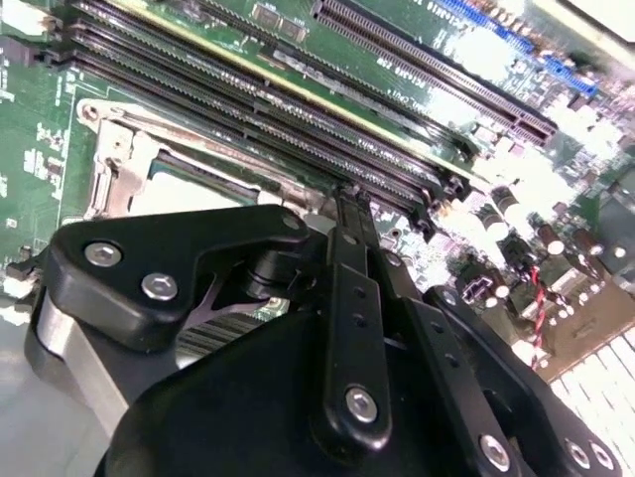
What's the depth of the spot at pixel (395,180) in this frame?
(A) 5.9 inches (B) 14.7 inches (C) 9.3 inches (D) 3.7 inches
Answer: A
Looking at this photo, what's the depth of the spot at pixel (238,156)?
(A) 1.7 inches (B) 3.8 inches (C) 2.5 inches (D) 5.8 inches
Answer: D
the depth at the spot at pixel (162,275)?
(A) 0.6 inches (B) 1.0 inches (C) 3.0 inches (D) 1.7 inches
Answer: C
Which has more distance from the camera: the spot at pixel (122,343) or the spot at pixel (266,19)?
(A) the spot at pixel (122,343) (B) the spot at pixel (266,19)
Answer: B
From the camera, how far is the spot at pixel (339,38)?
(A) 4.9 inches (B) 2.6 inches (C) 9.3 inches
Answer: A
